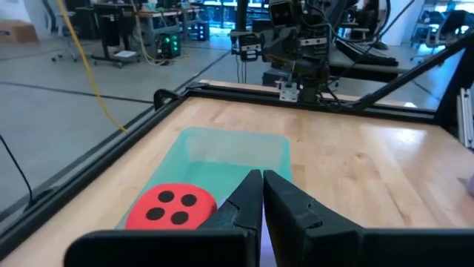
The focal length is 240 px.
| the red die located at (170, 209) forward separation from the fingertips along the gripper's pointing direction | 10.5 centimetres. |
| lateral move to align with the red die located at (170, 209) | Left 7.9 centimetres. |
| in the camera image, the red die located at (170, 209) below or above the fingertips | Below. |
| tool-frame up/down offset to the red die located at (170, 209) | Down 9.6 centimetres. |
